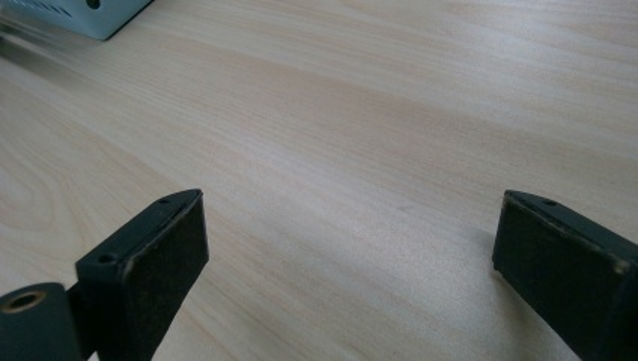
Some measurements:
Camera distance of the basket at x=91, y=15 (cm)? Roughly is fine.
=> 21 cm
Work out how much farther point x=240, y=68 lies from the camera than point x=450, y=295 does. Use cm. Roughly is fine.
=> 8 cm
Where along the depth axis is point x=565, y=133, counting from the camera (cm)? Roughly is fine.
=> 12 cm
